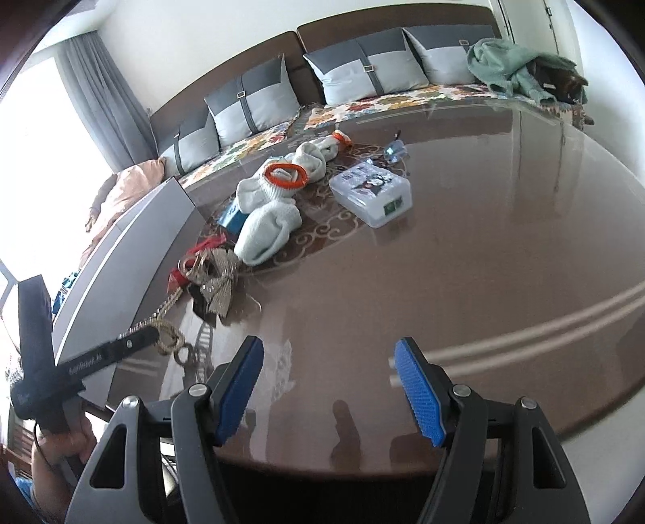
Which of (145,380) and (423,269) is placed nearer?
(423,269)

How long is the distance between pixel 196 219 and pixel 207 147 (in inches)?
45.59

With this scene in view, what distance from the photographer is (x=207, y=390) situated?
0.072 m

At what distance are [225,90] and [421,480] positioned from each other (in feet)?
5.781

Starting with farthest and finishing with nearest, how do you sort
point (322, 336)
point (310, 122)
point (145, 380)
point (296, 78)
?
point (296, 78) → point (310, 122) → point (145, 380) → point (322, 336)

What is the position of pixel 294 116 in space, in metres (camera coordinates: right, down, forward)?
(-0.180, -0.898, 1.170)

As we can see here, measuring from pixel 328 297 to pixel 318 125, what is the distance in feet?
3.076

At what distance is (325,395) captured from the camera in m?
0.162

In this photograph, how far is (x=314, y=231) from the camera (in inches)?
11.26

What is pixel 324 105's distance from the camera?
1196 mm

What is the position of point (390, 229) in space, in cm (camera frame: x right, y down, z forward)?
(6.5, -4.9, 24.6)

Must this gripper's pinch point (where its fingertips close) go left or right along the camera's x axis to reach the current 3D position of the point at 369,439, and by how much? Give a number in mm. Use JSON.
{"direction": "right", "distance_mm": 26}

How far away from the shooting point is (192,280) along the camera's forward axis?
0.242 metres

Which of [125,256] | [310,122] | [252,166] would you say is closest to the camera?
[125,256]

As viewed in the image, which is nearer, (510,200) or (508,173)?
(510,200)

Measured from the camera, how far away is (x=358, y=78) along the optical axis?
3.157ft

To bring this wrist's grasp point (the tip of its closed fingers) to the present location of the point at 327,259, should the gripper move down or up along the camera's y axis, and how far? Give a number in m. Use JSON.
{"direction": "up", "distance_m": 0.054}

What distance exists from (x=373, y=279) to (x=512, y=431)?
169mm

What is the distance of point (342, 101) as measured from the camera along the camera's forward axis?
3.483 feet

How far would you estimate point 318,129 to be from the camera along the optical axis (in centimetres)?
59.2

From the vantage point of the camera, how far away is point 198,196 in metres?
0.597

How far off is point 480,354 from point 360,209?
0.179m

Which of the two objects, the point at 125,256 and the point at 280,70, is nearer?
the point at 125,256

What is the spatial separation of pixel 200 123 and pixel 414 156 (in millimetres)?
1547

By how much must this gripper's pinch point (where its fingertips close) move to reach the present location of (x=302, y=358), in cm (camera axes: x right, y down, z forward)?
(-2.0, 2.7, 5.8)

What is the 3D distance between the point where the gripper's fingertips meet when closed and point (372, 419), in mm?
64

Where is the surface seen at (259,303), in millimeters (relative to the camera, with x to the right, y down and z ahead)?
(-68, 27, 244)
